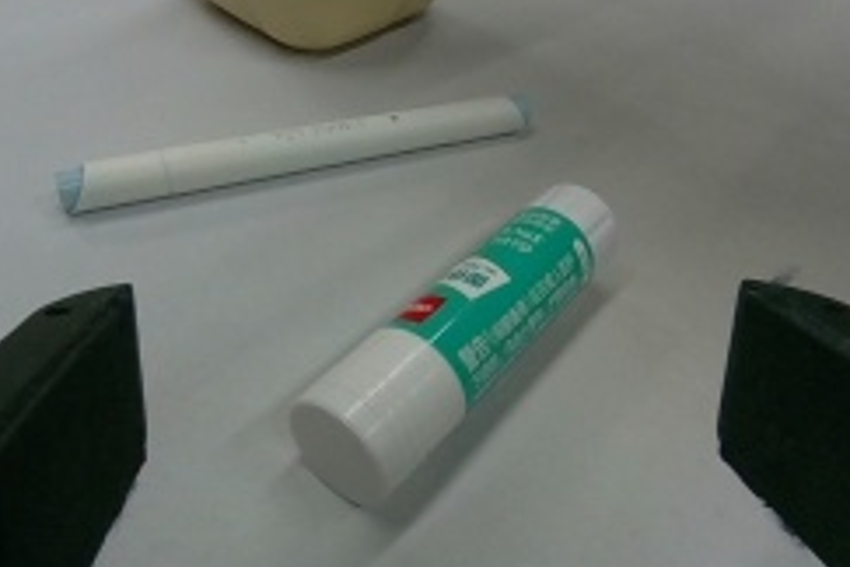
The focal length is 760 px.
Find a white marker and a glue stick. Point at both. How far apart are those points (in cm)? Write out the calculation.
White marker: pixel (208, 166), depth ~ 21.2 cm
Glue stick: pixel (386, 400), depth ~ 14.5 cm
Gap in the image plane ~ 7.3 cm
Depth gap = 21.2 - 14.5 = 6.7 cm
Total distance = sqrt(gap in the image plane**2 + depth gap**2) = sqrt(7.3**2 + 6.7**2) = 9.9 cm
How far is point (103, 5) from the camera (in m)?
0.291
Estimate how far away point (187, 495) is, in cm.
15.2
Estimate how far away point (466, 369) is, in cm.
15.5
